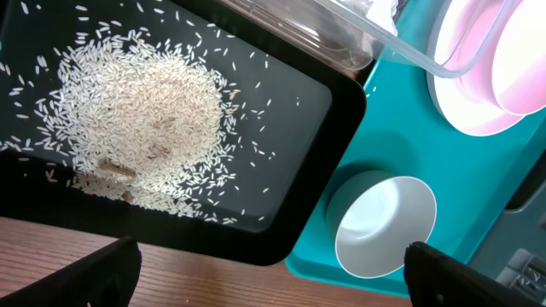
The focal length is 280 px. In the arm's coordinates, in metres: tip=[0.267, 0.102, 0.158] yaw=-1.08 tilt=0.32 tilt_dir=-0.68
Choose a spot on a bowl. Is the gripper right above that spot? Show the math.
Bowl: at (381, 205)
Where the gripper would land: (218, 133)
Error right in the image ~ 0.184 m
Error up in the image ~ -0.099 m
Image right, in the arm's axes = (cos(yaw), sin(yaw)) = (cos(-1.08), sin(-1.08)) = (0.471, -0.882)
Image up, in the arm's axes = (-sin(yaw), cos(yaw)) = (0.882, 0.471)
Move = error right * image right + error up * image up = 0.184 * (0.471, -0.882) + (-0.099) * (0.882, 0.471) = (-0.001, -0.209) m
New position = tip + move = (0.267, 0.102) + (-0.001, -0.209) = (0.266, -0.107) m
Distance to move = sqrt((-0.001)**2 + (-0.209)**2) = 0.209 m
Lined up (within 0.02 m)? 0.209 >= 0.02, so no
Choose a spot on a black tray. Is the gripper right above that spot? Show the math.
Black tray: at (311, 118)
Where the gripper would land: (218, 133)
Error right in the image ~ 0.089 m
Error up in the image ~ 0.008 m
Image right, in the arm's axes = (cos(yaw), sin(yaw)) = (cos(-1.08), sin(-1.08)) = (0.471, -0.882)
Image up, in the arm's axes = (-sin(yaw), cos(yaw)) = (0.882, 0.471)
Move = error right * image right + error up * image up = 0.089 * (0.471, -0.882) + 0.008 * (0.882, 0.471) = (0.049, -0.075) m
New position = tip + move = (0.267, 0.102) + (0.049, -0.075) = (0.316, 0.027) m
Distance to move = sqrt(0.049**2 + (-0.075)**2) = 0.090 m
Lined up (within 0.02 m)? 0.090 >= 0.02, so no
